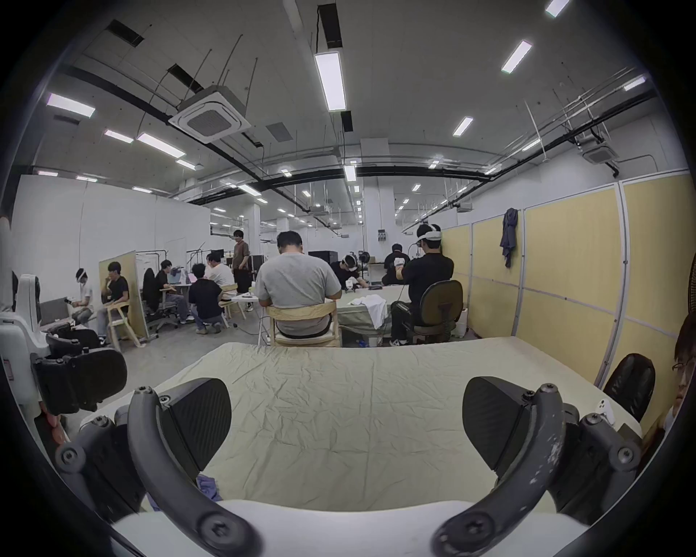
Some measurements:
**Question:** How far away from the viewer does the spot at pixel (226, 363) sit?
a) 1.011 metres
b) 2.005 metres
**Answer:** a) 1.011 metres

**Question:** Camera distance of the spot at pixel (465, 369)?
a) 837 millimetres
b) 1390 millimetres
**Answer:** a) 837 millimetres

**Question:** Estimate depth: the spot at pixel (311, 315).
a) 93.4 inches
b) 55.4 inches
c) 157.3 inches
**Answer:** b) 55.4 inches

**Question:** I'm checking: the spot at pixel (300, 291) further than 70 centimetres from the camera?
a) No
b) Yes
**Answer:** b) Yes

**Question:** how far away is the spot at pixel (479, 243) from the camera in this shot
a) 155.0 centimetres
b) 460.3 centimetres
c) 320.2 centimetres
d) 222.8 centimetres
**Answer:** d) 222.8 centimetres

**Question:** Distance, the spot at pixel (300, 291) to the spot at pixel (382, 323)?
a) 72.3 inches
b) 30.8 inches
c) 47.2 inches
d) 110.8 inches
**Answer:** c) 47.2 inches

